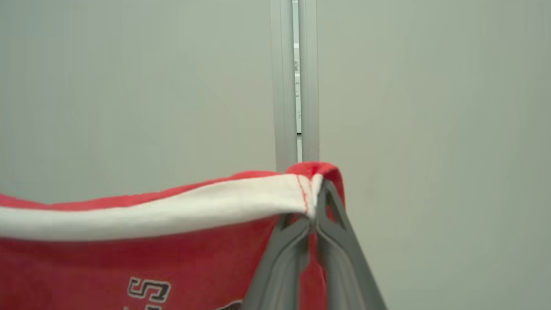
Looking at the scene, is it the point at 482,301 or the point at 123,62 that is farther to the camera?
the point at 123,62

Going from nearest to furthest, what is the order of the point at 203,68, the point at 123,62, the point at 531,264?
1. the point at 531,264
2. the point at 203,68
3. the point at 123,62

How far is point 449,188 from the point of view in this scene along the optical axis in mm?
416

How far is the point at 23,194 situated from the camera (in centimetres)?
63.7

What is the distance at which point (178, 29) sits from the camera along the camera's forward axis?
1.854 feet

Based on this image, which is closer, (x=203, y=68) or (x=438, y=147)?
(x=438, y=147)

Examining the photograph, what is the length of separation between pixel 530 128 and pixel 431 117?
148 mm

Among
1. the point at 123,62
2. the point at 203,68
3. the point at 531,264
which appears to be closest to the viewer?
the point at 531,264

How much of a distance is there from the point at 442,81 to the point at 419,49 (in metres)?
0.066

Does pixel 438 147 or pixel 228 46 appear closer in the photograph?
pixel 438 147

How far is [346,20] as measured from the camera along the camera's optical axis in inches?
18.54

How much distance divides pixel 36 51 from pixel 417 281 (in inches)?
35.79

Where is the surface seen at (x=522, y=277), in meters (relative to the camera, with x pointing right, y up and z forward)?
(0.389, -0.193, 0.382)

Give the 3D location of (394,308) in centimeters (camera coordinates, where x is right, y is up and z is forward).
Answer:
(20.2, -26.2, 44.0)

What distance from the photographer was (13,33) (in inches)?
26.63

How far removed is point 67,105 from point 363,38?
61.2 cm

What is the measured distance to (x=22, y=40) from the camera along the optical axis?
0.668 metres

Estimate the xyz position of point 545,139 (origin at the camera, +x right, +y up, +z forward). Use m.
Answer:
(0.413, 0.025, 0.377)

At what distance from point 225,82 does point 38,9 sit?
495 millimetres

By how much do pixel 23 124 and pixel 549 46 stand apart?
100.7cm

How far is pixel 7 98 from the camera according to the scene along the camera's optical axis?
2.160 feet

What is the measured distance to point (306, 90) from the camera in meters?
0.491

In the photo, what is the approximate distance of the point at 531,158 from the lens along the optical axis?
1.253 ft
